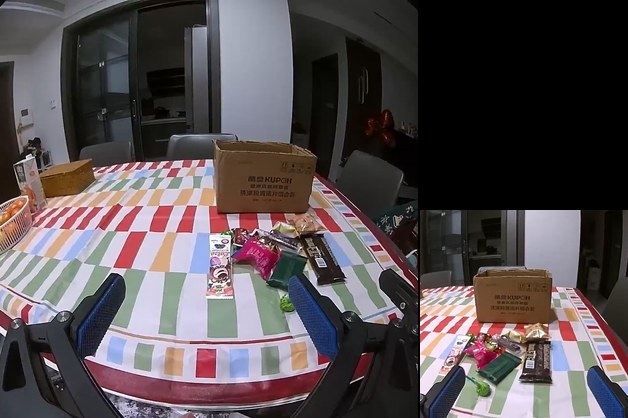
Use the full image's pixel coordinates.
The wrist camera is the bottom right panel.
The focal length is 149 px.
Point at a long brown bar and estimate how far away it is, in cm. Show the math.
Location: (537, 361)
Edges: (523, 361), (550, 362)
Apparent span = √((550 - 523)² + (362 - 361)²) = 27 px
Physical span ≈ 5.6 cm
Depth = focal length × physical span / apparent span = 149 × 5.6 / 27 = 30.9 cm
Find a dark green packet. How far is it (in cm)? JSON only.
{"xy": [500, 367], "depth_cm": 29.6}
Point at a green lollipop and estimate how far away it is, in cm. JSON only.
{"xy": [482, 388], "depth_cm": 23.3}
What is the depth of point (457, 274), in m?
1.80
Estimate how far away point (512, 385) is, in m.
0.27
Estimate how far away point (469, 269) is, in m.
1.74
